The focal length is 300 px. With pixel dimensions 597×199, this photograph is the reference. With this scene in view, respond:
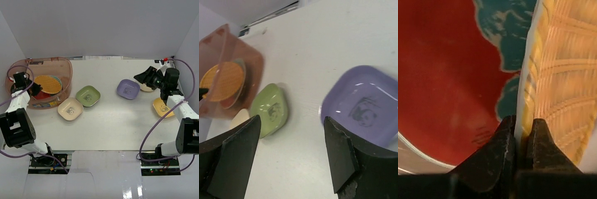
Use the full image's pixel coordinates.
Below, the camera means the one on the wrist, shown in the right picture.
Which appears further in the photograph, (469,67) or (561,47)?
(469,67)

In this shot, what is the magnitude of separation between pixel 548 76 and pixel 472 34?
0.230 ft

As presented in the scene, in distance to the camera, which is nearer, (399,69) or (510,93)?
(399,69)

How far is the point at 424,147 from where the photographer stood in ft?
0.665

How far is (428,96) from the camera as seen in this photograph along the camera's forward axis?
7.99 inches

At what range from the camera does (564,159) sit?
9.0 cm

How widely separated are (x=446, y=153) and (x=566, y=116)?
0.087 m

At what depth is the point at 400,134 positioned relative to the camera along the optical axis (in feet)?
0.631

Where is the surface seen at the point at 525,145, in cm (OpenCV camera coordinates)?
(1.1, 1.7, 10.9)

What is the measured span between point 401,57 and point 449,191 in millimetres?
161

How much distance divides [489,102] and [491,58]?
0.110 ft

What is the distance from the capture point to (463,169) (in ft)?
0.280

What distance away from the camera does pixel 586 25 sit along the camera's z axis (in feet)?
0.622

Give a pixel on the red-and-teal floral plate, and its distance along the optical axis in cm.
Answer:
[421, 43], 19.4 cm

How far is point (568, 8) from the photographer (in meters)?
0.168

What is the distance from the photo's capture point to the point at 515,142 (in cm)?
11.1

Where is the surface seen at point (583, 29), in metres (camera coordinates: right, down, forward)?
(0.056, -0.046, 0.189)

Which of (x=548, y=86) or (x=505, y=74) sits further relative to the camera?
(x=505, y=74)
